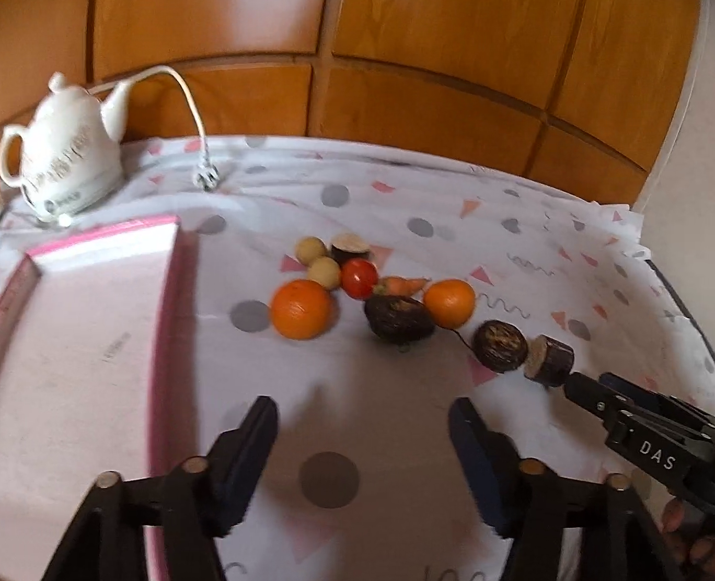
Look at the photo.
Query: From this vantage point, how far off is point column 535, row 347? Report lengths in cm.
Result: 21.3
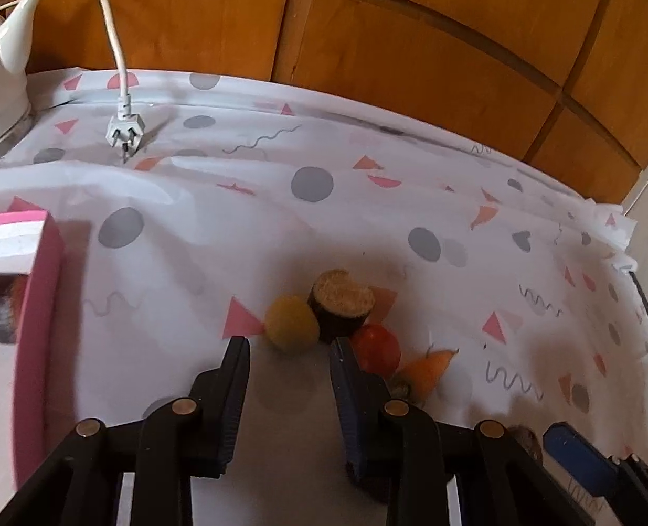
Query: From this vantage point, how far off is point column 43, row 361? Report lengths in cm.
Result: 10.1
